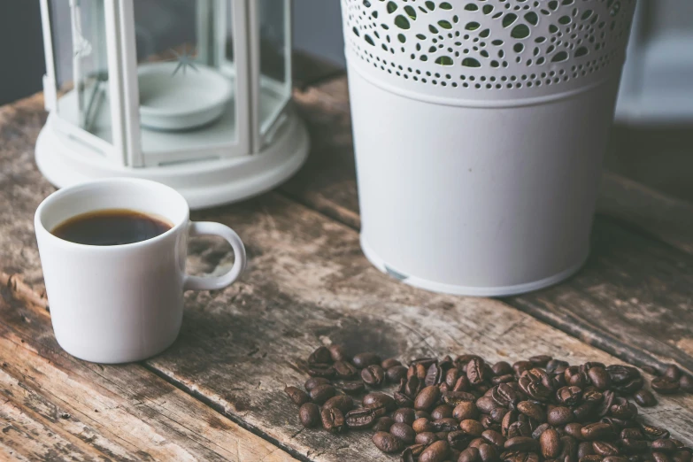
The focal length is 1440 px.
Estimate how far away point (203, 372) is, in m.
0.582
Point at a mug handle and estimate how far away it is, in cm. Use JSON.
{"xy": [236, 257], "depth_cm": 59.8}
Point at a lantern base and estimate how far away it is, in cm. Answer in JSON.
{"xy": [187, 173], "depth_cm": 66.9}
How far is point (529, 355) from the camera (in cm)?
59.8
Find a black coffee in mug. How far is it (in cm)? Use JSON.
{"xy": [111, 227], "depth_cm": 58.5}
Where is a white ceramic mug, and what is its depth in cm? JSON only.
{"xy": [125, 273], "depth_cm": 55.7}
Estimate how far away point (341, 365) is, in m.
0.583
